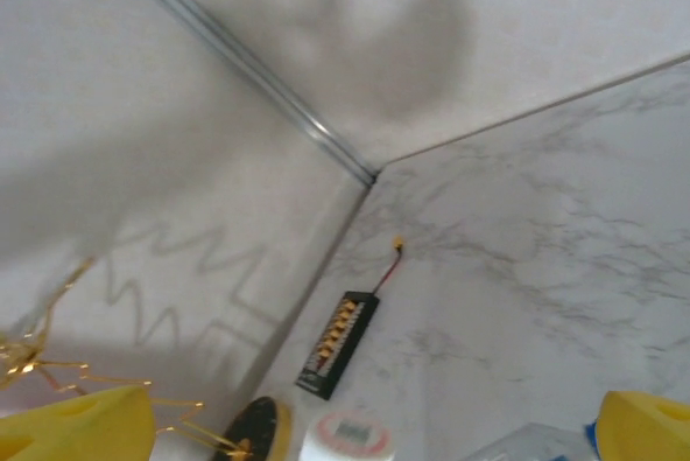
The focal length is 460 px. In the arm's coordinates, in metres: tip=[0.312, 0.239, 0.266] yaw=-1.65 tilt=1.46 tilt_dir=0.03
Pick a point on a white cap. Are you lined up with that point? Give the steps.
White cap: at (345, 459)
Spot straight below the gripper: below the picture
Gap right in the picture ≈ -0.041 m
Gap up in the picture ≈ 0.019 m
Picture right, in the arm's axes = (cos(yaw), sin(yaw)) = (cos(-1.65), sin(-1.65)) = (-0.079, -0.997)
Picture up, in the arm's axes = (-sin(yaw), cos(yaw)) = (0.997, -0.079)
Move = gap right · picture right + gap up · picture up = -0.041 · (-0.079, -0.997) + 0.019 · (0.997, -0.079) = (0.022, 0.039) m
Goal = tip + move = (0.312, 0.239) + (0.022, 0.039) = (0.334, 0.278) m
Distance to move = √(0.022² + 0.039²) = 0.045 m
Lined up (within 0.02 m)? 0.045 ≥ 0.02, so no
